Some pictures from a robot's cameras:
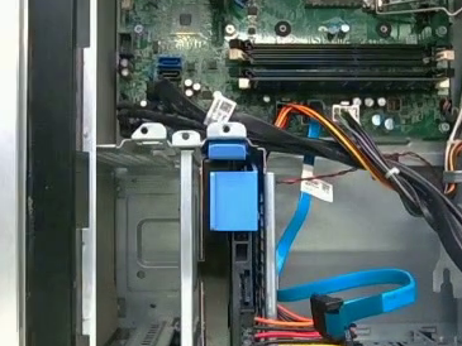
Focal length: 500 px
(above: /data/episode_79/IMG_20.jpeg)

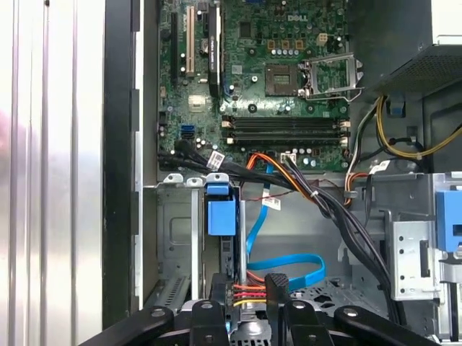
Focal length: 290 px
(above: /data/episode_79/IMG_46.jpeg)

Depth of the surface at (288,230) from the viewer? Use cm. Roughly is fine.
38 cm
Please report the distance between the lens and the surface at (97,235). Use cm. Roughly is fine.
37 cm
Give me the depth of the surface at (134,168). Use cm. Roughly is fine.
21 cm
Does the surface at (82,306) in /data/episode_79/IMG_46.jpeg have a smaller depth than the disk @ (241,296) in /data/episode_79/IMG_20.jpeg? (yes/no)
no
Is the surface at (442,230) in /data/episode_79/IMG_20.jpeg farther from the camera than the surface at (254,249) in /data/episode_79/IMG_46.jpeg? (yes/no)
no
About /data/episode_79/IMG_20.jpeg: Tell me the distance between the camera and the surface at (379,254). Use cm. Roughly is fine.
38 cm
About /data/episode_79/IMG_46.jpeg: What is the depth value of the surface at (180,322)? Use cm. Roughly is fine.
11 cm
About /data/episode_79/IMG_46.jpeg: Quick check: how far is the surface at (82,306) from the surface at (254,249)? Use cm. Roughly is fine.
24 cm
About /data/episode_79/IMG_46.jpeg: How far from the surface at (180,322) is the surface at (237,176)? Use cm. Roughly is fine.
20 cm
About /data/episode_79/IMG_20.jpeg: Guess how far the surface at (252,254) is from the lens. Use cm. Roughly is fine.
23 cm
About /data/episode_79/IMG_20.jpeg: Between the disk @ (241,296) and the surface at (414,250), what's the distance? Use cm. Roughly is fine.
21 cm
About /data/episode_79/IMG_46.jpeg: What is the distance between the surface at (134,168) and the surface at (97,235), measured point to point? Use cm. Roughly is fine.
21 cm
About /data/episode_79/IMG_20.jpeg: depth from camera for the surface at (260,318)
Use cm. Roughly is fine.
22 cm
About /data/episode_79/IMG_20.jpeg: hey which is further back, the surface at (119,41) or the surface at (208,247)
the surface at (119,41)
